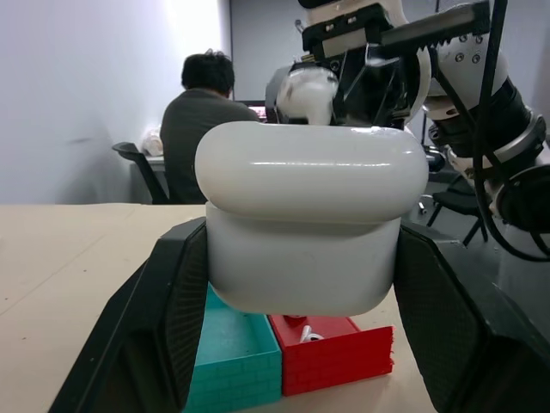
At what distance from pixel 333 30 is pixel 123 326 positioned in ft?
0.50

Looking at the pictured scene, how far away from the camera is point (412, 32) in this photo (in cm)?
14.6

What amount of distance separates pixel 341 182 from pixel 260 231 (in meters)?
0.02

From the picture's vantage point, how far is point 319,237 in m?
0.08

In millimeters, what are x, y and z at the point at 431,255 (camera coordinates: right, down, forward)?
(35, 10, 74)

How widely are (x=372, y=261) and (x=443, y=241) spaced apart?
0.057 feet

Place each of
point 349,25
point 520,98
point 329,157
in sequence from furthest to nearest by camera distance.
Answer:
1. point 520,98
2. point 349,25
3. point 329,157

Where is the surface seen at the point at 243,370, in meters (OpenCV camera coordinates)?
(-0.017, 0.093, 0.194)

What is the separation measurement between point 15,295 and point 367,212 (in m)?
0.39

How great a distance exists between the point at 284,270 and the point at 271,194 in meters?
0.02

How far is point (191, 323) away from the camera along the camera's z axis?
7.5 centimetres

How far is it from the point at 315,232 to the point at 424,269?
26 mm

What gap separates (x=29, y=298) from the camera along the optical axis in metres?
0.33

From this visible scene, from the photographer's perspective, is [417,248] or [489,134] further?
[489,134]

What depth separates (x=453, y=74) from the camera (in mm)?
236

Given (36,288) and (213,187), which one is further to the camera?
(36,288)

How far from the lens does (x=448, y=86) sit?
0.24 meters

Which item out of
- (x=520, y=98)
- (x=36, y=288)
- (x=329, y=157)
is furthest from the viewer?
(x=36, y=288)

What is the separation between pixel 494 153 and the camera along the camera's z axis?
273mm

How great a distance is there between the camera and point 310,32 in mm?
163

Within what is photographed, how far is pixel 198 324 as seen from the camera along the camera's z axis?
0.266 ft

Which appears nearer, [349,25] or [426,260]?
[426,260]

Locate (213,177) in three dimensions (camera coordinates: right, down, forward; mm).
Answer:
(-14, -8, 78)
